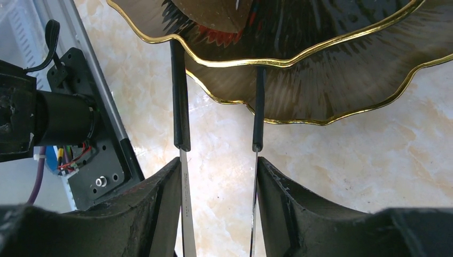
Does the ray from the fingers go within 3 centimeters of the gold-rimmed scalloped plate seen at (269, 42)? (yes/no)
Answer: no
